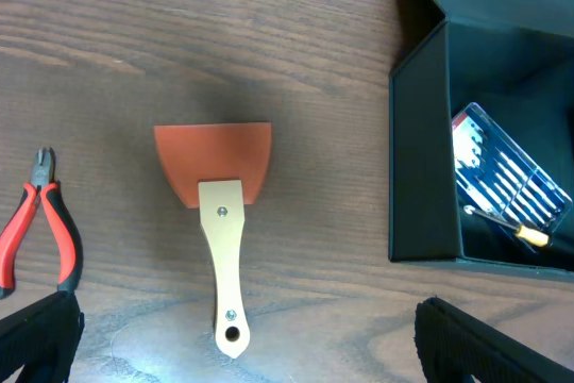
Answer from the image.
Query: In pixel coordinates, is x of the orange-bladed scraper at (213, 154) minus x of the pliers at (43, 186) negative or positive?
A: positive B: negative
Result: A
Query: Would the right arm have the shorter reach to the pliers at (43, 186), if arms stood at the photo's left and right edges?
A: yes B: no
Result: B
Query: Would the box at (499, 57) appear on the right or left if this photo were shown mirrored?
A: left B: right
Result: A
